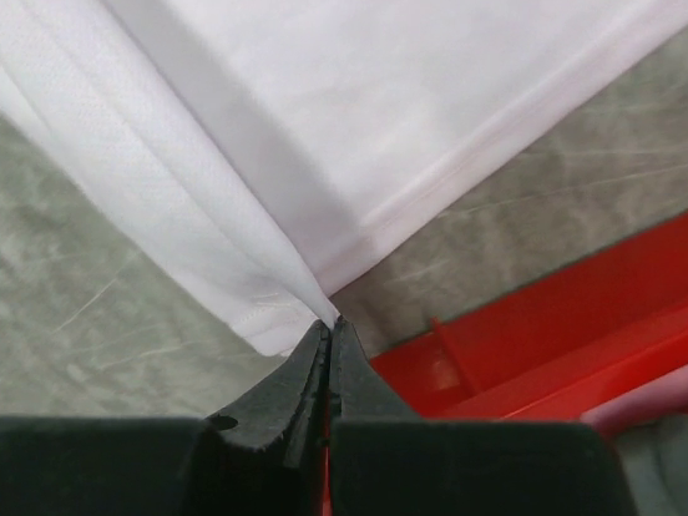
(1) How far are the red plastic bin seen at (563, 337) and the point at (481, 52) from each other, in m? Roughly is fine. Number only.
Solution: 0.11
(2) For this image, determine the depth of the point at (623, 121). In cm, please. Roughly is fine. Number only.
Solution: 19
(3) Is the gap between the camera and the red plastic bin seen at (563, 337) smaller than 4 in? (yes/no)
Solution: no
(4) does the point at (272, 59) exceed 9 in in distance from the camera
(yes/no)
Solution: no
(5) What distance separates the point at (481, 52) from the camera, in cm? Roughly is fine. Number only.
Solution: 17
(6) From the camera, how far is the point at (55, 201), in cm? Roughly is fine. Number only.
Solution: 17
